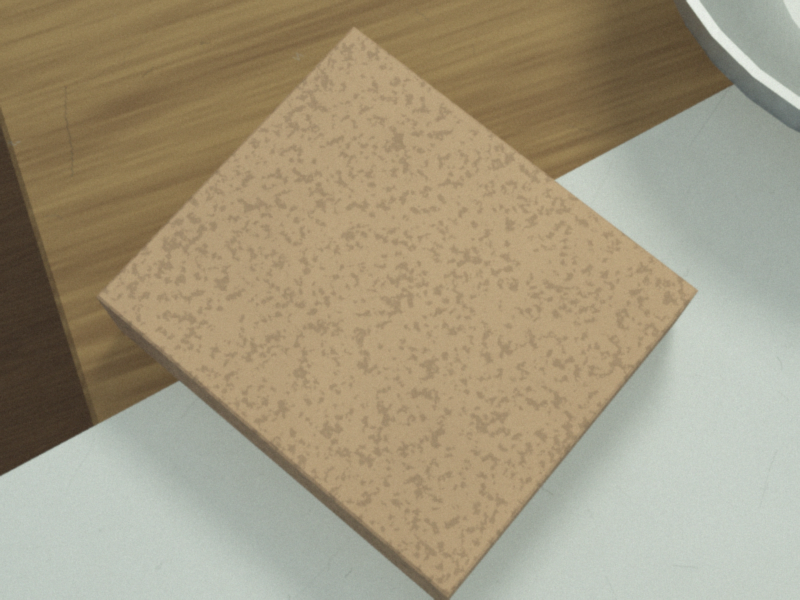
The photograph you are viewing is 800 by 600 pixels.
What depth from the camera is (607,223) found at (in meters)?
0.386

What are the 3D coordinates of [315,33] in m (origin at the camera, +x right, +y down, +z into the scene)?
(-0.028, -0.088, 0.444)

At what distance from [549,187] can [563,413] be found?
0.218 ft

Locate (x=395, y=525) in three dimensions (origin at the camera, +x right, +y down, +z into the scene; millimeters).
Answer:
(-1, 60, 361)

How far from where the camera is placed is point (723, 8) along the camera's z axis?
0.431 metres

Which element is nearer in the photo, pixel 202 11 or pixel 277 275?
pixel 277 275

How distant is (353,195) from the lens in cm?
38.8

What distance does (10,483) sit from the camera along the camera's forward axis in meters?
0.400

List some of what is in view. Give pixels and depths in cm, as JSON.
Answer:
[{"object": "box", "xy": [397, 310], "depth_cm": 37.8}]

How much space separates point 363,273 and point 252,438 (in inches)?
2.27

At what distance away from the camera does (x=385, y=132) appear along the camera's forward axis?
1.293ft

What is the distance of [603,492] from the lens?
400mm

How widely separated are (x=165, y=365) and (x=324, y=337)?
5.4cm

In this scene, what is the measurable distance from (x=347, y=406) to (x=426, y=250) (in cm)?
5.0

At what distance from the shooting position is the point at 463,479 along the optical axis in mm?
365

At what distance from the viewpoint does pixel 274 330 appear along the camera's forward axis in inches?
14.83

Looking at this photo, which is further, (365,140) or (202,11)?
(202,11)

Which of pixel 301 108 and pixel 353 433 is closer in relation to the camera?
pixel 353 433
